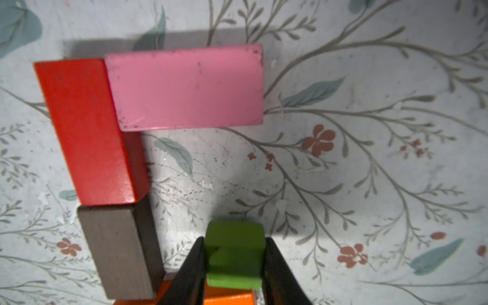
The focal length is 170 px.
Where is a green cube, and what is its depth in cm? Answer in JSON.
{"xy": [234, 239], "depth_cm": 8.2}
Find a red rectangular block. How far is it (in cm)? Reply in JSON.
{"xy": [104, 154], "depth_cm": 7.7}
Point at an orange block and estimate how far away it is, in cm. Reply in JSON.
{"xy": [212, 294], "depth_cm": 10.1}
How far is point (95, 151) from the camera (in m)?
0.077
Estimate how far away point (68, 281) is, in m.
0.119
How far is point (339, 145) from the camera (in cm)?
8.9
